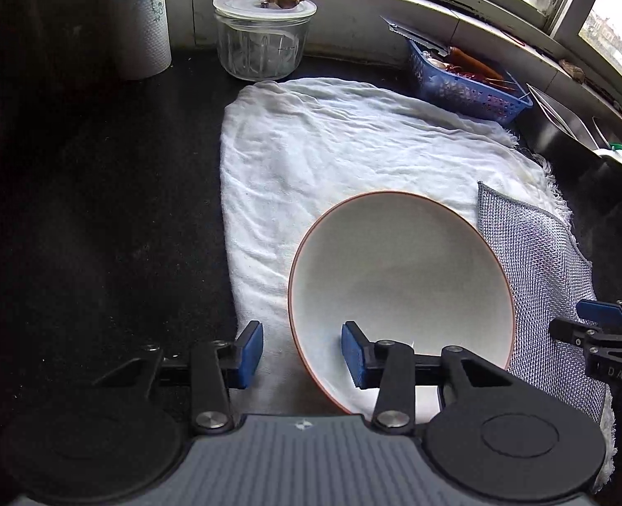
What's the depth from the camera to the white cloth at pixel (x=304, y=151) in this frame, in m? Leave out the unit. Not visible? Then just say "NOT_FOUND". 0.234
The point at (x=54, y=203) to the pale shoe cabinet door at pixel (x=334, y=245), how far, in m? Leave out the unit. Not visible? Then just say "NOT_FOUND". NOT_FOUND
